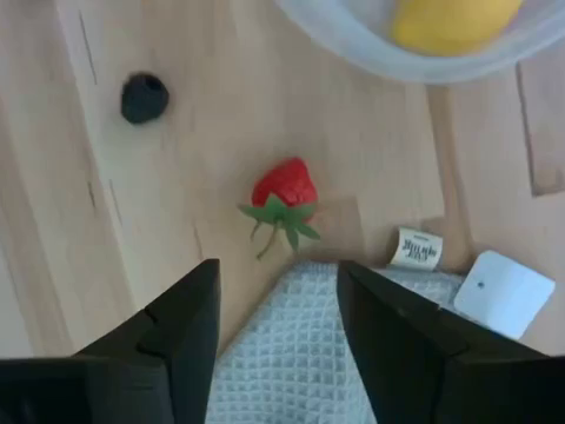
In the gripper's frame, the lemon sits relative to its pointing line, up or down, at 71 mm up.
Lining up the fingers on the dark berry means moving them 65 mm left and 42 mm up.
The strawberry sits 91 mm from the gripper's fingertips.
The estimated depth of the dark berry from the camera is 191 mm.
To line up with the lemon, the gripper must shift right.
